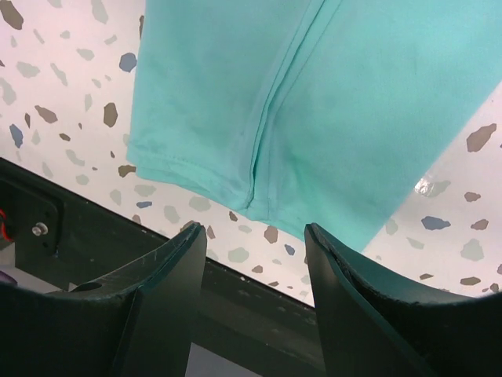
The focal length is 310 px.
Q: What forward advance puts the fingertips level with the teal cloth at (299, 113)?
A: 9.7 cm
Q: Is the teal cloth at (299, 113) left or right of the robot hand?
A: Right
